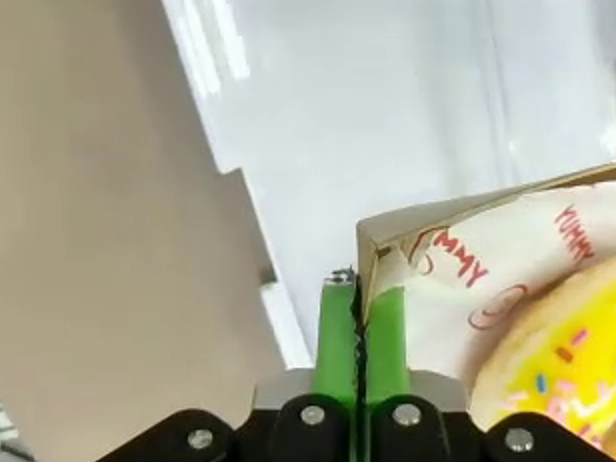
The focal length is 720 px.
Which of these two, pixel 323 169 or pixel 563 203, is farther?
pixel 323 169

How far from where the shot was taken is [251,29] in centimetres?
45.5

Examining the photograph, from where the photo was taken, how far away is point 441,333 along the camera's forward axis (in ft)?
0.53

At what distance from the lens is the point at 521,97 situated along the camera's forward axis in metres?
0.51

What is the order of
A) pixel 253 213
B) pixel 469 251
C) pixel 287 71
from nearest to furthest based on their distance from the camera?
pixel 469 251, pixel 287 71, pixel 253 213

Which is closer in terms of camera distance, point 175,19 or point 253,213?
point 175,19

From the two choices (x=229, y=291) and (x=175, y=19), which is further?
(x=229, y=291)

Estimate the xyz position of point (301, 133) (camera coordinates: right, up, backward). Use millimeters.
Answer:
(-5, 67, -494)

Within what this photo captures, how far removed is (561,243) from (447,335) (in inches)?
1.32

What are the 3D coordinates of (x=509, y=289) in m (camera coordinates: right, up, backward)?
(0.046, -0.014, -0.162)

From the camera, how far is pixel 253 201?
0.50 meters

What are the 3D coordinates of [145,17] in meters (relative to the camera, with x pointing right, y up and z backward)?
(-0.107, 0.137, -0.448)

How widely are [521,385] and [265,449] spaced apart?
0.08m

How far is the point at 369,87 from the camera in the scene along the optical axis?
0.49 metres

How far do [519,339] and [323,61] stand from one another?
341 mm

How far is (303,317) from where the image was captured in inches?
22.21

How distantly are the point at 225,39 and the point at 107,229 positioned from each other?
0.17 m

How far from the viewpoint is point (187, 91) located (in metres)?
0.48

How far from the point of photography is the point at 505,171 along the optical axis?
21.01 inches

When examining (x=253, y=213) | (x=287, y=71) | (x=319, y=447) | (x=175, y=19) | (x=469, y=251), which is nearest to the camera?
(x=319, y=447)

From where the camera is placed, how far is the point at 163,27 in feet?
1.49

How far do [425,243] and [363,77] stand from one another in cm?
35.2
